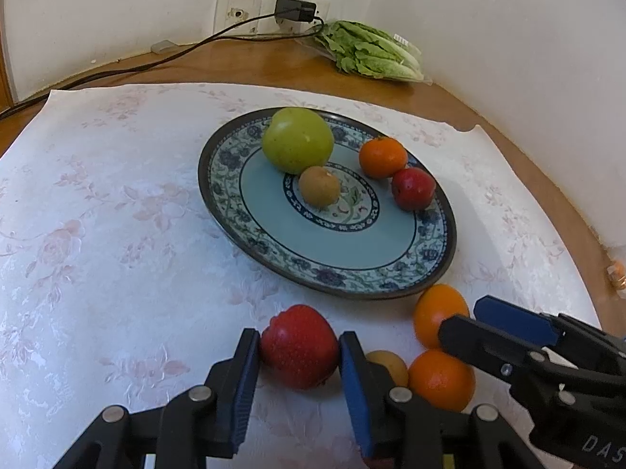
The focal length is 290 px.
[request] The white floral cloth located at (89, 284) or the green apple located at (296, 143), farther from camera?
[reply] green apple
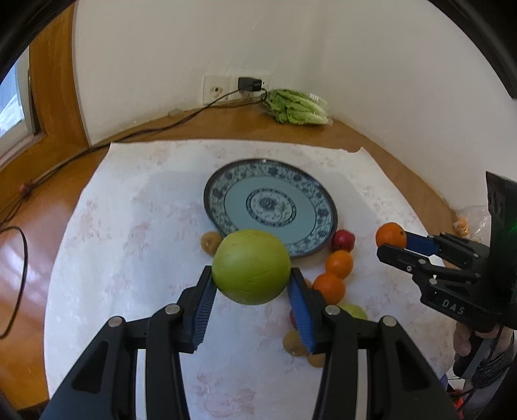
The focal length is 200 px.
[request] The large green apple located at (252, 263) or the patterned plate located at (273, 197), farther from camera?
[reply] patterned plate
